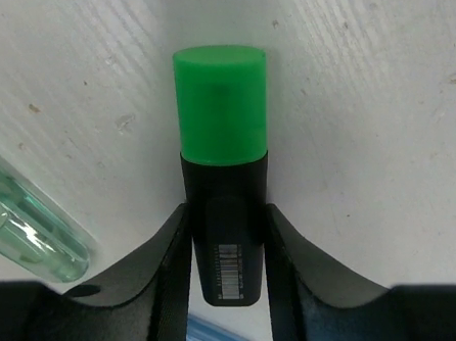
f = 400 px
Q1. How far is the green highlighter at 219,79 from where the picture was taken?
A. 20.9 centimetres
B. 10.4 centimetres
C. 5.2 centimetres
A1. B

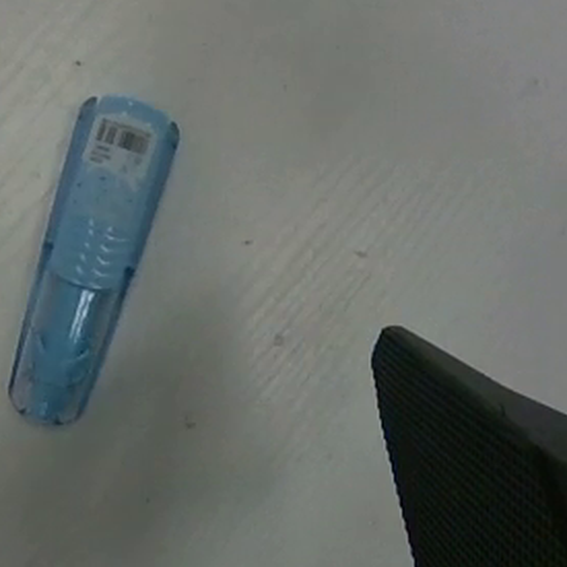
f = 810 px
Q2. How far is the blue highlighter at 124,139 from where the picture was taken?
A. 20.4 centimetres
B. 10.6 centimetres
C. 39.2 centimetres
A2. A

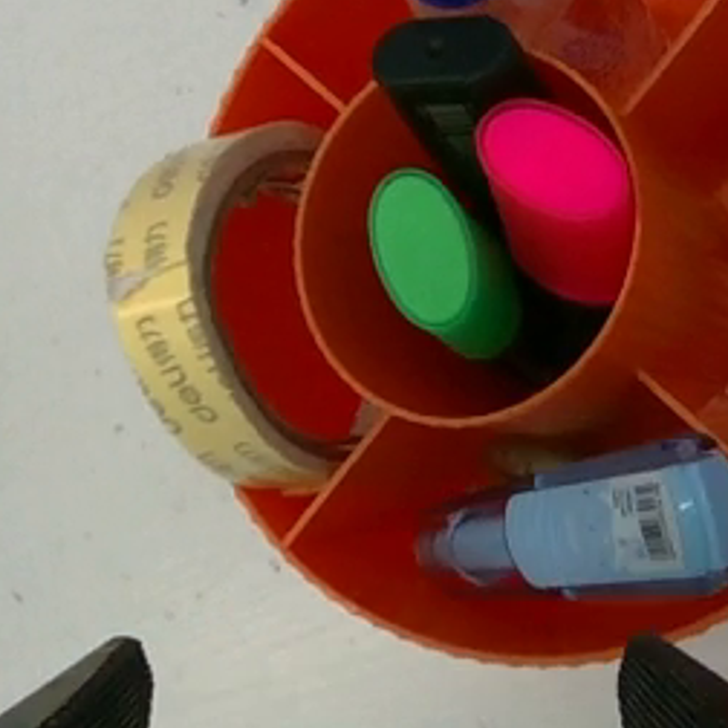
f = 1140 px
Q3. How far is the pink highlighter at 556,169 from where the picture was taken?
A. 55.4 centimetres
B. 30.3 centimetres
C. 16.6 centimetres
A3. C

